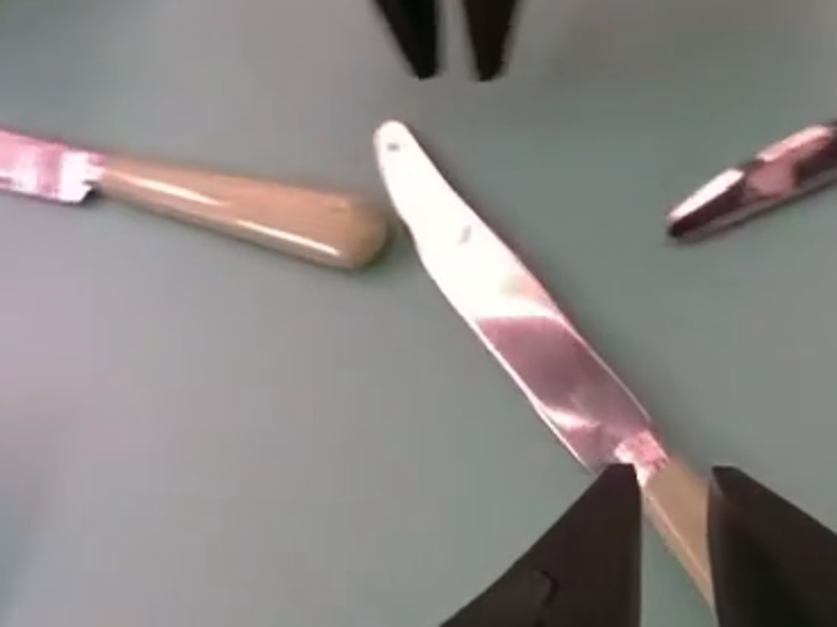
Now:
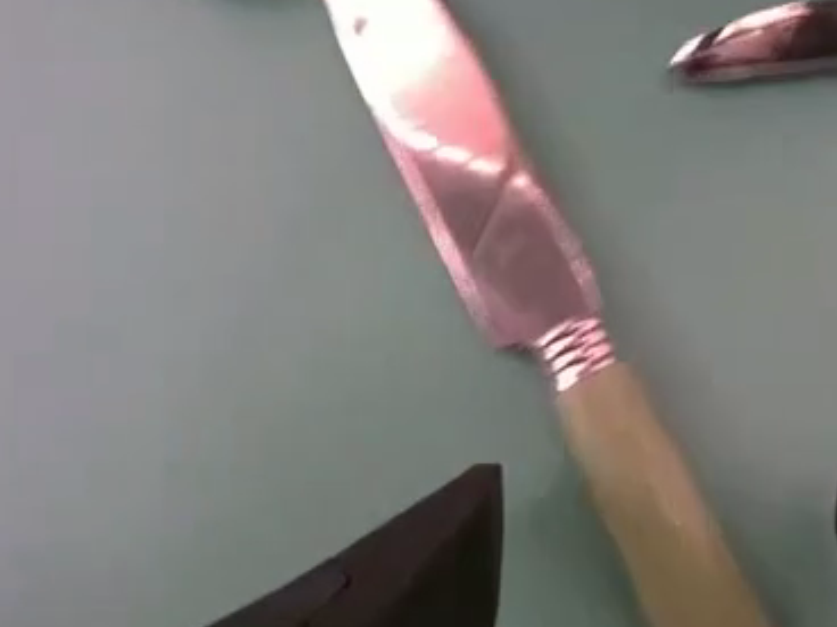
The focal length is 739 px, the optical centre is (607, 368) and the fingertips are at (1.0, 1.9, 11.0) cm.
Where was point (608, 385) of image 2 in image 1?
[672, 477]
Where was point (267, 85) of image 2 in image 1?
[392, 333]
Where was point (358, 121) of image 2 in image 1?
[456, 337]
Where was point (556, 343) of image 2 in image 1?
[625, 454]
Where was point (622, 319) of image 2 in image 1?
[671, 426]
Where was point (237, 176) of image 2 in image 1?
[385, 397]
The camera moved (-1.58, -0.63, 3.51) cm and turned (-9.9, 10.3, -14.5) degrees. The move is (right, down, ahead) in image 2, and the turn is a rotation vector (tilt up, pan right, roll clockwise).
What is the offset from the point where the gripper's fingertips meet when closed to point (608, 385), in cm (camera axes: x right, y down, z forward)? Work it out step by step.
Same point in image 1: (672, 477)
Lens distortion: small
Without the rotation = (672, 477) rotated by (9.9, -10.3, 14.5) degrees = (527, 346)
Disparity in x = 527 - 608 = -81 px
Pixels from centre = 527 - 607 = -80 px
Depth = (focal length * move right - pixels from centre * move ahead) / disparity = (739 * (-1.58) - (-80) * 3.51) / (-81) = (-1167.62 - (-280.8)) / (-81) = -886.82 / (-81) = 10.9 cm
Right of the camera = (x - centre x) * depth / focal length = (608 - 607) * 10.9 / 739 = 0.0 cm
Down from the camera = (y - centre y) * depth / focal length = (385 - 368) * 10.9 / 739 = 0.3 cm
Offset = (right, down, depth) - fingertips = (0.0, 0.3, 10.9) - (1.0, 1.9, 11.0) = (-1.0, -1.6, -0.1) cm
Between the fingers? maybe
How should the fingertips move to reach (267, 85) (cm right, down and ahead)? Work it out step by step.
Same point in image 1: (392, 333)
Lens distortion: small, but the point shifts too little to triangulate reliably
Depth ≈ 12.2 cm
Right of the camera = (x - centre x) * depth / focal length = (267 - 607) * 12.2 / 739 = -5.6 cm
Down from the camera = (y - centre y) * depth / focal length = (85 - 368) * 12.2 / 739 = -4.7 cm
Offset = (right, down, depth) - fingertips = (-5.6, -4.7, 12.2) - (1.0, 1.9, 11.0) = (-6.6, -6.6, 1.2) cm
Between the fingers? no
